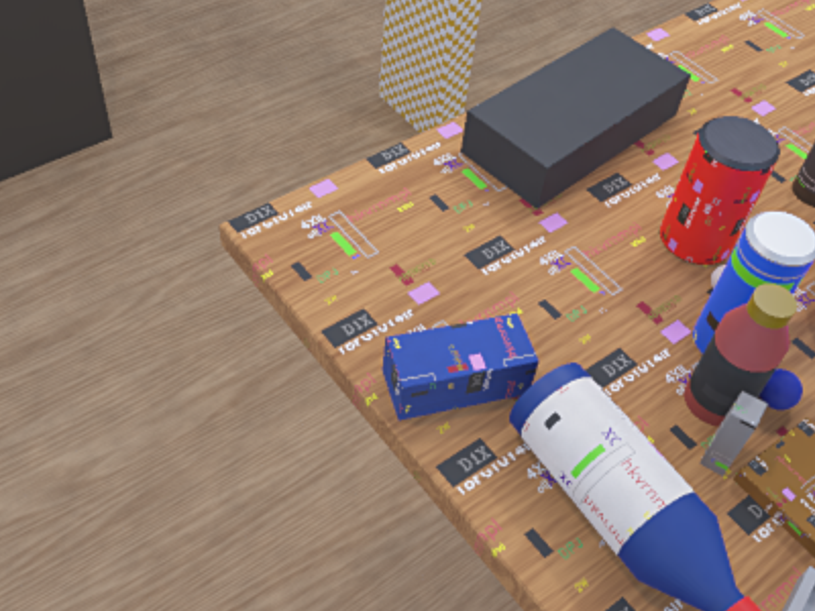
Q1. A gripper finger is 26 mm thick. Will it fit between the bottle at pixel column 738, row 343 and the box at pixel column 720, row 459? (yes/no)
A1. No.

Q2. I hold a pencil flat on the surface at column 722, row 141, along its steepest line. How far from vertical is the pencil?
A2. About 89°.

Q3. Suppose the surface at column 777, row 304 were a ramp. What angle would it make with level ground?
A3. About 1°.

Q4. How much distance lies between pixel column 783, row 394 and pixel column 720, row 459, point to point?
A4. About 80 mm.

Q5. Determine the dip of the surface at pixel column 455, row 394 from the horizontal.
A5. About 90°.

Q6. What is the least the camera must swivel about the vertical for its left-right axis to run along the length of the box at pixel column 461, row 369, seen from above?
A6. About 16°.

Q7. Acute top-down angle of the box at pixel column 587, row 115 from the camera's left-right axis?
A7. About 43°.

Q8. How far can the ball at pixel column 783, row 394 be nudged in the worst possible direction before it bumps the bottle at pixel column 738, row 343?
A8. About 6 mm.

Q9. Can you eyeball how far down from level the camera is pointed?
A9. About 51°.

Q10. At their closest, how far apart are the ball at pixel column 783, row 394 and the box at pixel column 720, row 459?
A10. About 51 mm.

